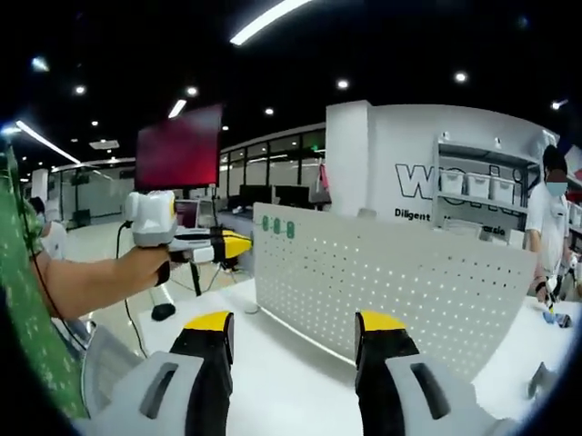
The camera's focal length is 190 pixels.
the depth at the white tabletop near (291, 381)?
Answer:
0.34 m
What is the direct line distance between the white tabletop near (291, 381) and the surface at (299, 174)?
Answer:
4.06 m
Compute the depth of the surface at (245, 173) in camera coordinates.
Answer:
5.19 m
At what distance from the camera does the surface at (299, 174) appear?
Answer:
4.12 m
